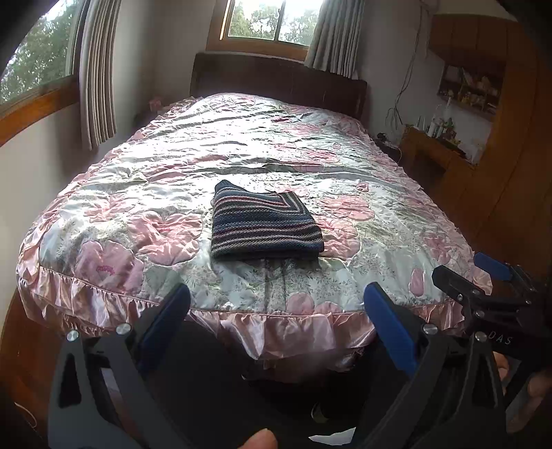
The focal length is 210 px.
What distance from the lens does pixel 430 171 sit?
1830 mm

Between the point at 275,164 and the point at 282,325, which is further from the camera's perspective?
the point at 275,164

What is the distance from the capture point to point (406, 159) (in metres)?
2.15

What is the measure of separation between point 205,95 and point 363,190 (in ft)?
5.91

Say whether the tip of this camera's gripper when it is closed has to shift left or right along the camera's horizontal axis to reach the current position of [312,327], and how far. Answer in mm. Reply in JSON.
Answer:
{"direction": "right", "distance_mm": 73}

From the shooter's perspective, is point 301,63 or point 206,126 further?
point 301,63

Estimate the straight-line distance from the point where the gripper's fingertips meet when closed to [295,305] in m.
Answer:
0.32

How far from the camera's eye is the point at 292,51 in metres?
1.60

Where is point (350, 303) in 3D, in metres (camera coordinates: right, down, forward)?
(0.166, 0.172, 0.439)

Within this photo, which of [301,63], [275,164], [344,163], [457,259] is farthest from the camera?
[301,63]

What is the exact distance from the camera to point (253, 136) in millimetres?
1156

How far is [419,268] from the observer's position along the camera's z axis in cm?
53.9

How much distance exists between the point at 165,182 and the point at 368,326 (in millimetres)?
747

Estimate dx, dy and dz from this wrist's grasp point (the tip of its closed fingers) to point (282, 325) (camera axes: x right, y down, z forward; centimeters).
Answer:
(1.1, 16.2, 26.3)

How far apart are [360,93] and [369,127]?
465mm

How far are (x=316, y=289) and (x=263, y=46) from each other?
2.26 m

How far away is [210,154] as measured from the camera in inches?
33.92

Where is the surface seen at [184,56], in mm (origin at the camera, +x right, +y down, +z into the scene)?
(-953, -1748, 1474)

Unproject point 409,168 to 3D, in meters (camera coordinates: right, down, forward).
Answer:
(1.579, -0.708, 2.108)

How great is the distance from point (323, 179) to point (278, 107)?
42.79 inches

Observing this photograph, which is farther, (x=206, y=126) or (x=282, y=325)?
(x=206, y=126)

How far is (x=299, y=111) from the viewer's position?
1654mm

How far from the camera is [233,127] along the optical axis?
48.05 inches

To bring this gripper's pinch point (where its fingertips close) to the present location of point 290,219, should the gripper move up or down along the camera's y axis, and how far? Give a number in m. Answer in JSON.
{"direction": "up", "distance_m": 0.054}

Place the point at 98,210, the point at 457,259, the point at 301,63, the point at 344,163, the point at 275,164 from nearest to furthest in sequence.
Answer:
the point at 98,210
the point at 457,259
the point at 275,164
the point at 344,163
the point at 301,63

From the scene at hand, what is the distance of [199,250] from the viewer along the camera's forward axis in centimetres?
45.8

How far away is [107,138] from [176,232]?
125.6 centimetres
